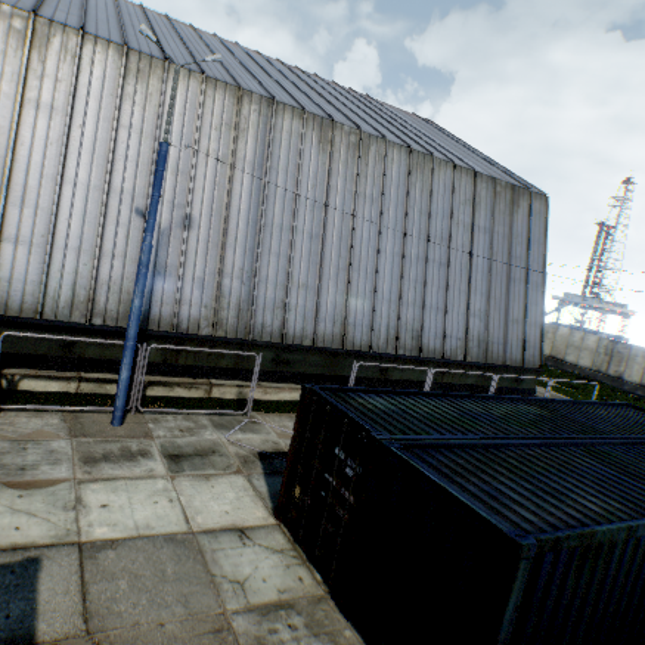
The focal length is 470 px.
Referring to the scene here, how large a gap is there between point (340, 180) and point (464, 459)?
14513 mm

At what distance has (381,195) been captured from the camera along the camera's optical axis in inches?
837

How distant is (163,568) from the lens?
26.5 ft

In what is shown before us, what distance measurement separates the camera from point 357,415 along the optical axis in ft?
30.2

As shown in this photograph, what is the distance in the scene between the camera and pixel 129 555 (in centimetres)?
814

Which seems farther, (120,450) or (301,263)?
(301,263)

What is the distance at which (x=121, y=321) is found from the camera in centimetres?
1528

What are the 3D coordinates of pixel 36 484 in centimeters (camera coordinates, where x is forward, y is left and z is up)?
(931, 587, -330)

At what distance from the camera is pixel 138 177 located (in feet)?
50.8

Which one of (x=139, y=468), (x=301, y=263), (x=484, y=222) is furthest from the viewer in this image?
(x=484, y=222)

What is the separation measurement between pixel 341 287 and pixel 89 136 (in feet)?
36.6

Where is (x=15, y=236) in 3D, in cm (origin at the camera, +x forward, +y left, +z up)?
(1351, 948, 265)

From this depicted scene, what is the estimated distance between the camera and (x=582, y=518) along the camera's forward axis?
711cm

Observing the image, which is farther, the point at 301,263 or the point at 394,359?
the point at 394,359

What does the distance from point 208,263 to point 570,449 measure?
40.1 feet

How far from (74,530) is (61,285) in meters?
8.60

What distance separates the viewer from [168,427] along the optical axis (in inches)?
530

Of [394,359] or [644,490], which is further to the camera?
[394,359]

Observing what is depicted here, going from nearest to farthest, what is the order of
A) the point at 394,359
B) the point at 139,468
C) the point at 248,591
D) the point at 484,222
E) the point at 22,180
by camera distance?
1. the point at 248,591
2. the point at 139,468
3. the point at 22,180
4. the point at 394,359
5. the point at 484,222

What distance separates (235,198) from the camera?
57.3 ft

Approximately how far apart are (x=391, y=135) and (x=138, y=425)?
1787cm

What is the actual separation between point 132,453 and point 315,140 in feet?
46.3

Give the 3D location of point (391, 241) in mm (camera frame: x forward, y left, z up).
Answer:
(21604, -3051, 3734)
